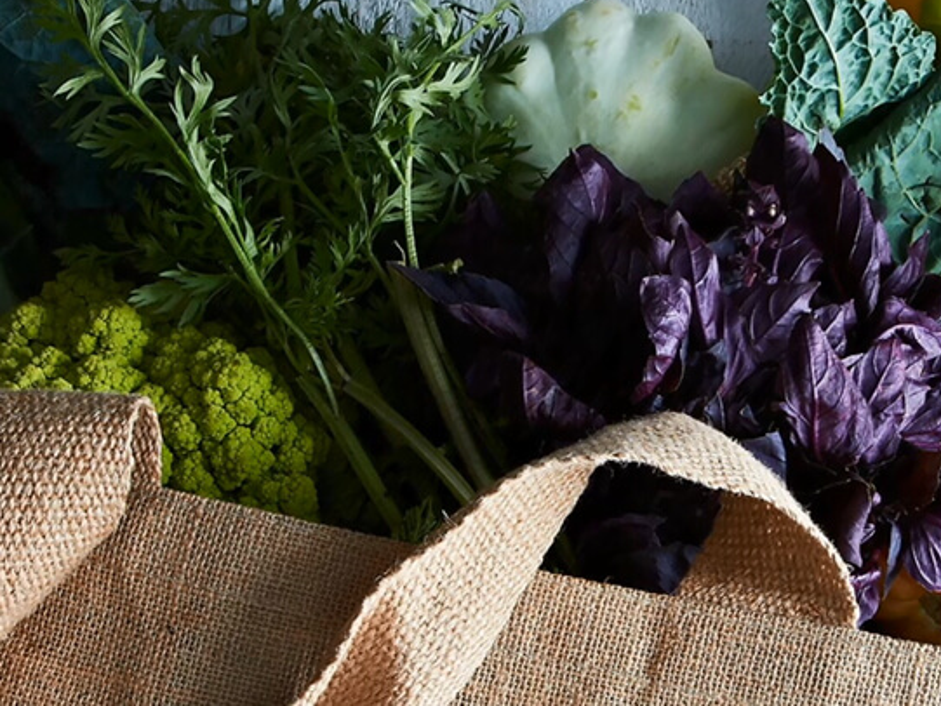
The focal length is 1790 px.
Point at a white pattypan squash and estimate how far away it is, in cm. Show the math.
Position in the image: (627, 96)
Edges: (491, 82), (755, 120)
Size in pixels = sqrt((755 - 491)^2 + (120 - 82)^2) = 267 px
Real size ≈ 10.7 cm
Distance from the camera = focal length * real size / size in pixels = 1790 * 10.7 / 267 = 71.7 cm
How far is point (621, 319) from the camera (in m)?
0.623
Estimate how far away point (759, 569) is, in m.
0.593
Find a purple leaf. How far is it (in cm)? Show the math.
Position in the image: (851, 235)
Edges: (827, 150), (870, 312)
Size in pixels = sqrt((870 - 827)^2 + (312 - 150)^2) = 168 px
Real size ≈ 6.0 cm
Distance from the camera = focal length * real size / size in pixels = 1790 * 6.0 / 168 = 63.9 cm
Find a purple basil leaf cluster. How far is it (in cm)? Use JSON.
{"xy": [741, 345], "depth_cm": 61.5}
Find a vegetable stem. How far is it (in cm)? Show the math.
Position in the image: (437, 372)
Edges: (393, 270), (484, 487)
Size in pixels = sqrt((484 - 393)^2 + (487 - 270)^2) = 235 px
Real size ≈ 8.5 cm
Distance from the camera = focal length * real size / size in pixels = 1790 * 8.5 / 235 = 64.7 cm
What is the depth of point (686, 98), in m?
0.721
